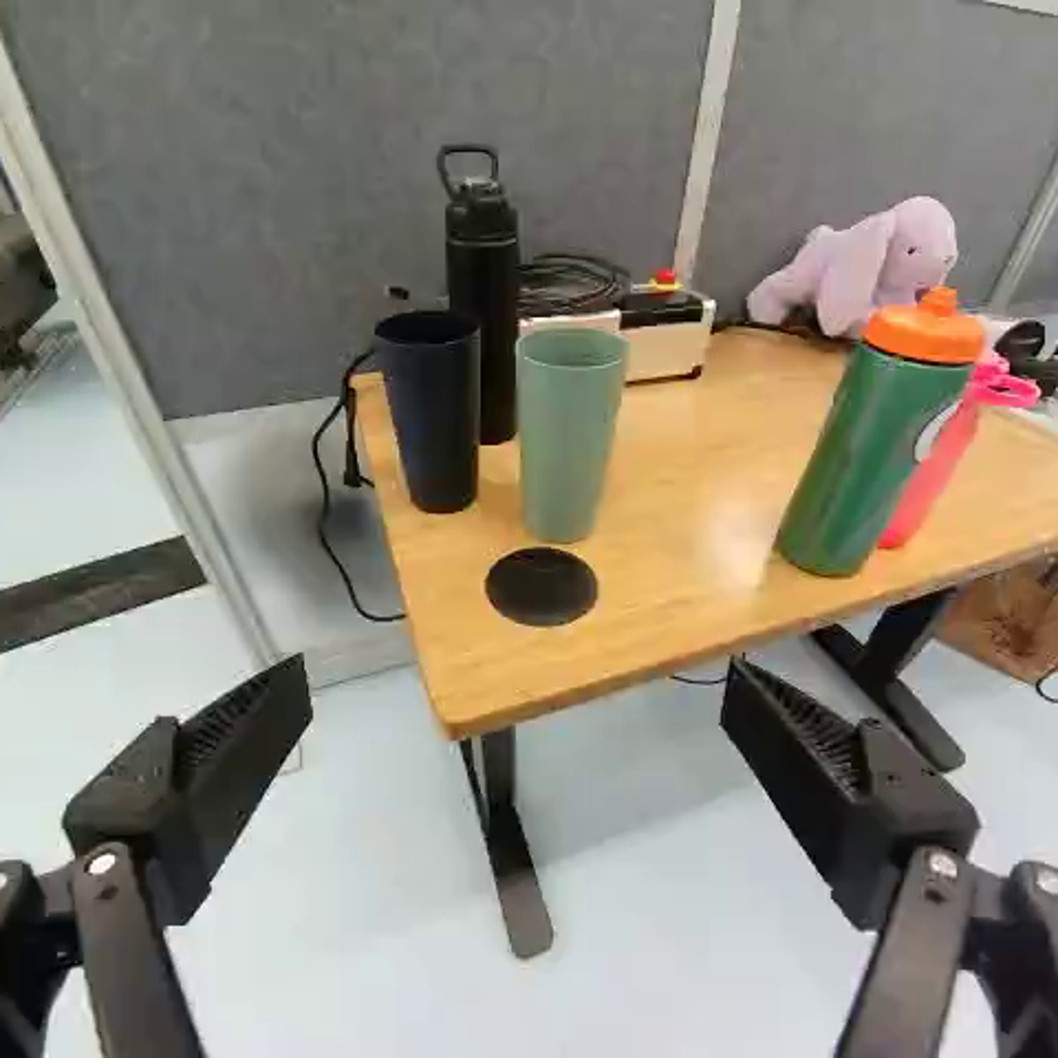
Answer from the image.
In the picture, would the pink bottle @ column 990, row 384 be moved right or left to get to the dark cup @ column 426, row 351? left
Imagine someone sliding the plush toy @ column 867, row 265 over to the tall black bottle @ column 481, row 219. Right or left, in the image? left
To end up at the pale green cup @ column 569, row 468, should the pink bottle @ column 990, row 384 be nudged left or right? left
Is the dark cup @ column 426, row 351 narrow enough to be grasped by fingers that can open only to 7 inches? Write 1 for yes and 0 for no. 1
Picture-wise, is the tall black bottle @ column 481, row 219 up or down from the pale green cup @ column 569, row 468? up
